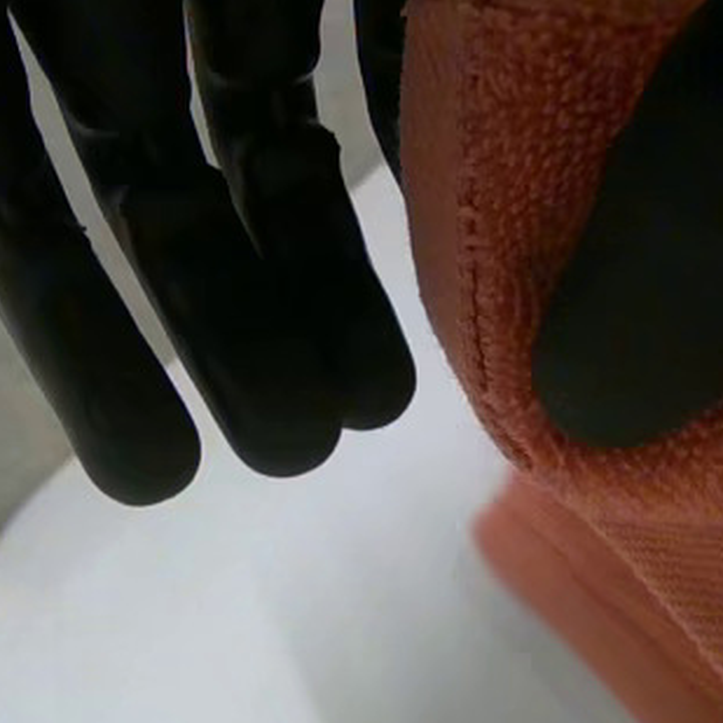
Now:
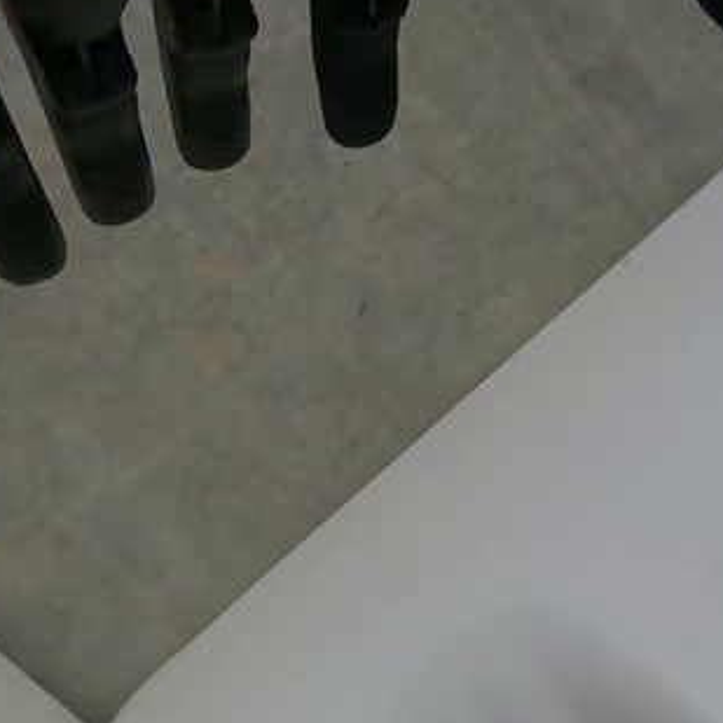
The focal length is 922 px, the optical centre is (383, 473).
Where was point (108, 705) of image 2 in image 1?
out of view
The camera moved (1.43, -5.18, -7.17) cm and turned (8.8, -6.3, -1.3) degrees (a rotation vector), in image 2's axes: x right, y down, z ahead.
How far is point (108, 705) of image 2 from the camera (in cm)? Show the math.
Same point in image 1: out of view, so can't triangulate
Depth ≈ 68.7 cm
